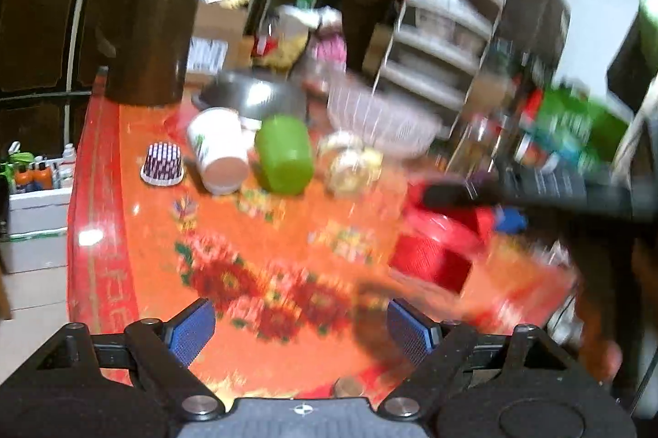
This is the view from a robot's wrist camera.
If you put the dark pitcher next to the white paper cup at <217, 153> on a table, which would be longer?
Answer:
dark pitcher
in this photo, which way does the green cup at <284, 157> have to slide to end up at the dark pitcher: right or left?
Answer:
left
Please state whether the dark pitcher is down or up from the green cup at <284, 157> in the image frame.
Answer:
up
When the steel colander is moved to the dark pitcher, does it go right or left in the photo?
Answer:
left
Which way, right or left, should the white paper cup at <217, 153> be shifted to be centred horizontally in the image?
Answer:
right
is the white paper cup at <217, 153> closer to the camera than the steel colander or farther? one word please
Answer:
closer
